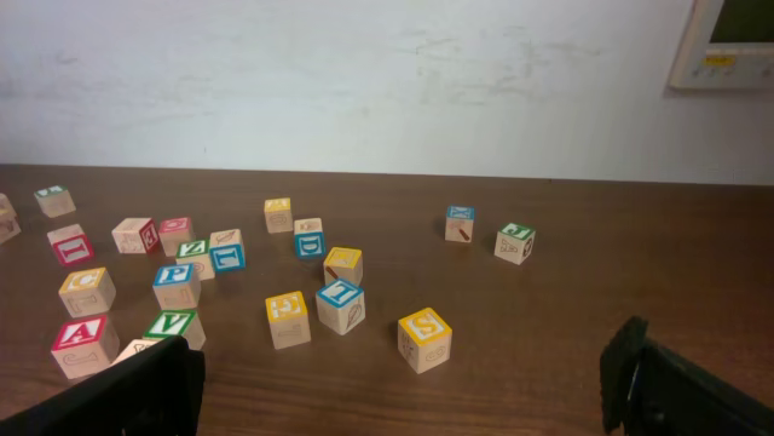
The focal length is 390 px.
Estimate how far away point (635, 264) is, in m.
0.42
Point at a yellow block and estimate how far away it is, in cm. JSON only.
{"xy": [423, 325], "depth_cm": 30.3}
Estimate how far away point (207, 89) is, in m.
0.60
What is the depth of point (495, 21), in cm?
52.8
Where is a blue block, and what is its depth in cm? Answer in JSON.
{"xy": [310, 241], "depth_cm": 43.2}
